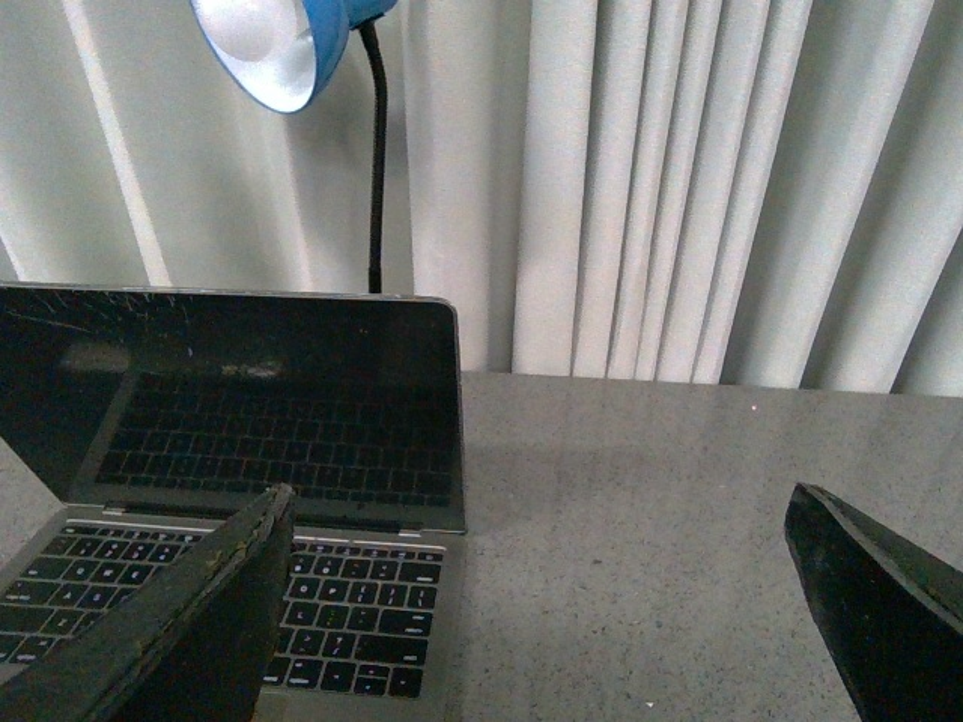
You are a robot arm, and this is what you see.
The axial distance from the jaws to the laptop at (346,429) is 21.1cm.
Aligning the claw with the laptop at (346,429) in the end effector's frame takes 8.8cm left and 13.8cm down.
